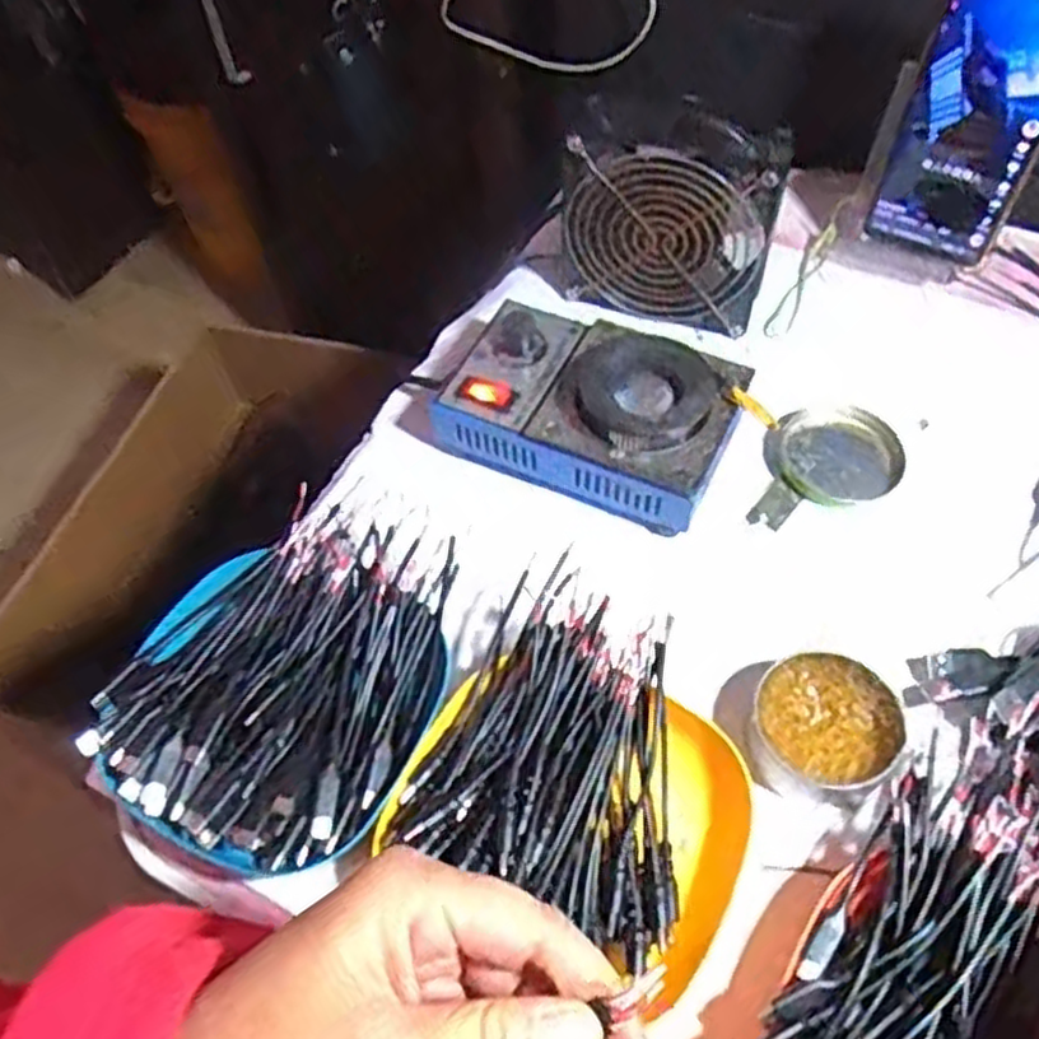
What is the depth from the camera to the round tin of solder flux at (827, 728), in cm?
40.5
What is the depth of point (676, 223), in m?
0.513
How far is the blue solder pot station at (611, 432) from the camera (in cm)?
49.6
